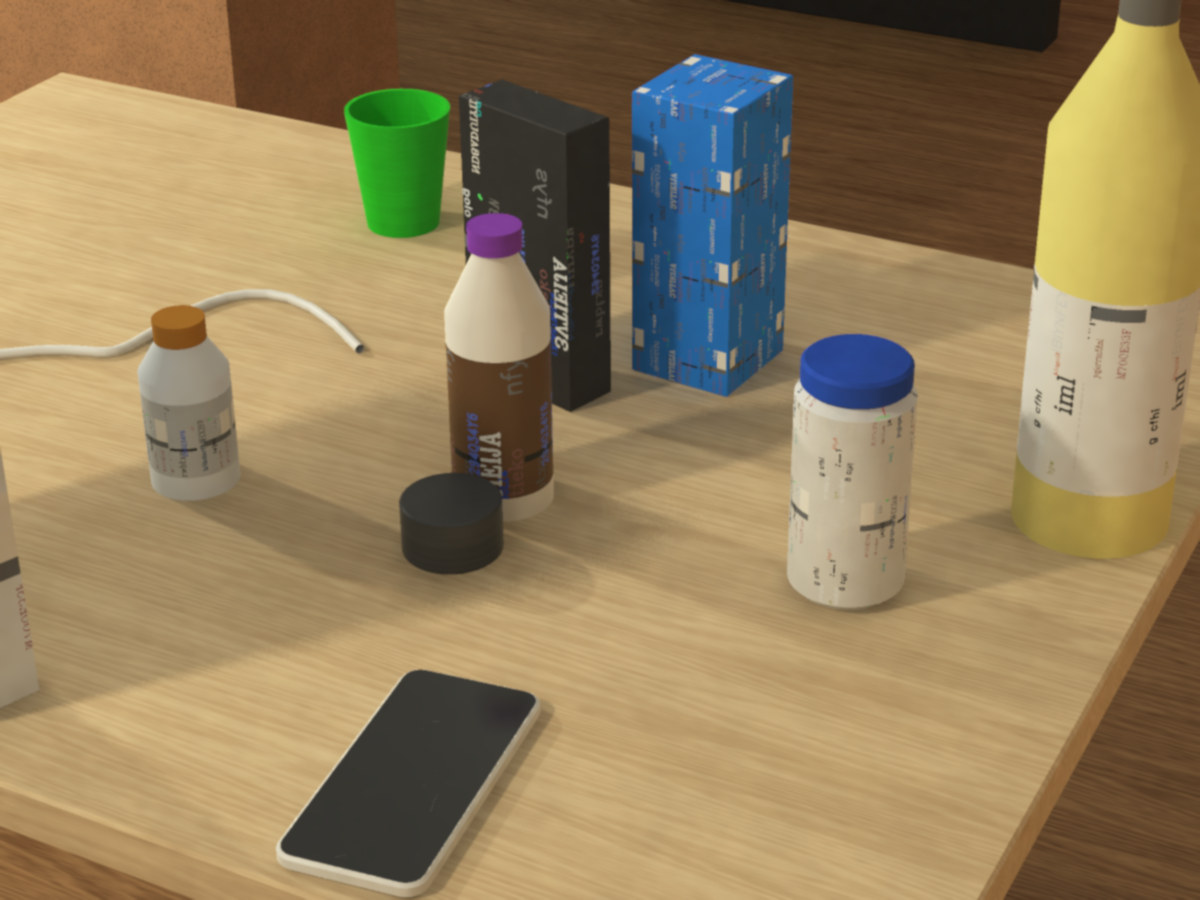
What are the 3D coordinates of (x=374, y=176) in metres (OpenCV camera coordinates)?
(-0.158, -0.191, 1.596)

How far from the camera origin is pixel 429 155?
62.64 inches

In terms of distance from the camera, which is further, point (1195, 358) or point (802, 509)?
point (1195, 358)

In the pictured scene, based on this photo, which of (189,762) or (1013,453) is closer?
(189,762)

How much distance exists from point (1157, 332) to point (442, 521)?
39.1 centimetres

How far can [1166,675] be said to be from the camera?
2.415 meters

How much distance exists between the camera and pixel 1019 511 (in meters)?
1.278

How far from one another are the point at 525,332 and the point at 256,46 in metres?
1.018

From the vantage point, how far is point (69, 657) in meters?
1.181

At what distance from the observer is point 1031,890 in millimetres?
2124

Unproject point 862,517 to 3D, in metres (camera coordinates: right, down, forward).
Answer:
(0.135, 0.035, 1.177)

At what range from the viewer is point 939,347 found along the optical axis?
147.2cm

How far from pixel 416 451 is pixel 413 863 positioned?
383mm

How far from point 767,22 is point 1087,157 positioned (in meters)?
3.087

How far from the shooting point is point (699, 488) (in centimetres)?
132.2

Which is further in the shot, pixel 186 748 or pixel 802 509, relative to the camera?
pixel 802 509

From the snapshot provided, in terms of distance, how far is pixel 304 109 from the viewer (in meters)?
2.259
